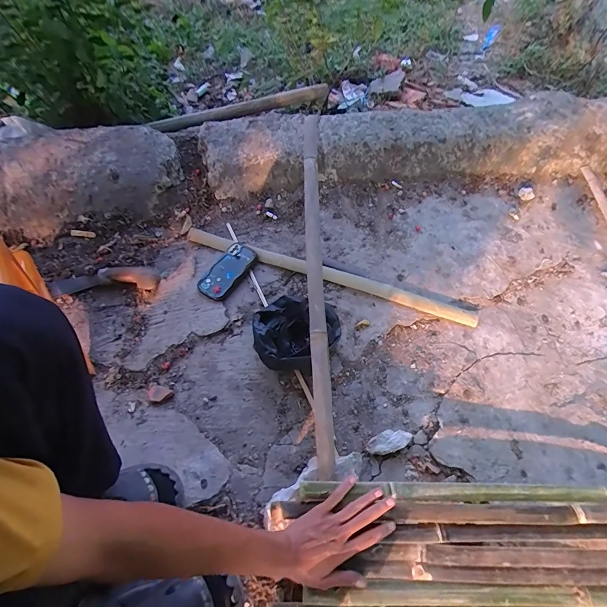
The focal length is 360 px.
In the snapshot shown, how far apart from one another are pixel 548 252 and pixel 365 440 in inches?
28.48

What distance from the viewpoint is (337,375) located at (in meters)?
0.813

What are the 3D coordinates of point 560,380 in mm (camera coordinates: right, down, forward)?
(571, 172, 806)

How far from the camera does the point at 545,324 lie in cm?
88.7

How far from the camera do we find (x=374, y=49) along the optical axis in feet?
7.532

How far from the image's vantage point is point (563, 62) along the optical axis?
1.993 meters

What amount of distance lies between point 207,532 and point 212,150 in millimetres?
998

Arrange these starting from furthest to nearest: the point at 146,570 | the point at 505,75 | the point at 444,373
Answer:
the point at 505,75 → the point at 444,373 → the point at 146,570

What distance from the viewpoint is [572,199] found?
42.50 inches

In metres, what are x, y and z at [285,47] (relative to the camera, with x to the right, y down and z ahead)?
(-0.106, -1.519, 2.155)

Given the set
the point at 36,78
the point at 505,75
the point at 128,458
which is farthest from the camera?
the point at 505,75

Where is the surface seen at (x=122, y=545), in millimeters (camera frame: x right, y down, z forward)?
(-175, 235, 351)

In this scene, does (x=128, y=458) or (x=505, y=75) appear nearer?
(x=128, y=458)

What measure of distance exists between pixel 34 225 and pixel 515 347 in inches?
51.26

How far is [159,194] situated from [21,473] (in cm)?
90.1

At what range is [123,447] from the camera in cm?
72.2

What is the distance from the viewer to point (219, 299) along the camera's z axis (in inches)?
35.35

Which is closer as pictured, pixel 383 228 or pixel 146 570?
pixel 146 570

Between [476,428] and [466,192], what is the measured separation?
2.281 ft

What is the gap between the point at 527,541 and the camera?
1.968 feet

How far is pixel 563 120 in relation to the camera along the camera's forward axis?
1120 millimetres

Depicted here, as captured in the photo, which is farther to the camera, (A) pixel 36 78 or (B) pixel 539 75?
(B) pixel 539 75

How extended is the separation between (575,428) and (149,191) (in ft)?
3.938
